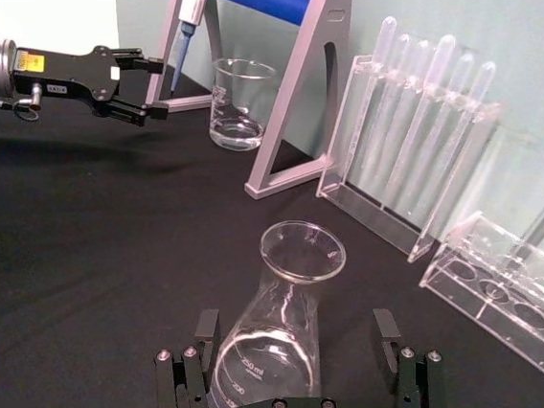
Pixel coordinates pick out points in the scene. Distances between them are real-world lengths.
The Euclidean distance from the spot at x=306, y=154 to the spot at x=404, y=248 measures 24 cm.
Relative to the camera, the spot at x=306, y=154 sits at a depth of 61 cm.
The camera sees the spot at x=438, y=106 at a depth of 42 cm.
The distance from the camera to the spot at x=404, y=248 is 44 cm.
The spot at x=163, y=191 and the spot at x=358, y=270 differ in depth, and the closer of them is the spot at x=358, y=270.
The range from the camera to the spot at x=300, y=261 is 21 cm.
